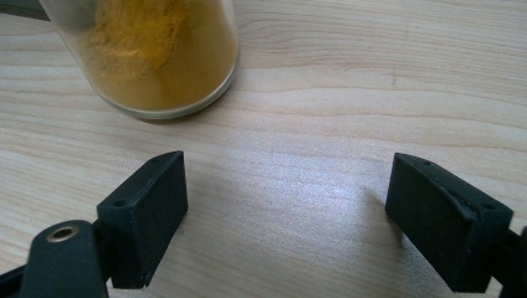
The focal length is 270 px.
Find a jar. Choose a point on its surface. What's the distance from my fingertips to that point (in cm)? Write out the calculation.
Where the fingertips would meet: at (284, 164), depth ≈ 11.2 cm
Jar: at (154, 49), depth ≈ 12.1 cm
Forward = object depth - fingertip depth = 12.1 - 11.2 = 0.9 cm
Right of the fingertips ≈ -5.8 cm
Down from the fingertips ≈ -5.1 cm
Straight-line distance = sqrt(forward^2 + right^2 + down^2) = sqrt(0.9^2 + (-5.8)^2 + (-5.1)^2) = 7.8 cm
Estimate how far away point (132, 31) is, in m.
0.11
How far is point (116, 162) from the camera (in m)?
0.15
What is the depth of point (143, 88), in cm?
13.7
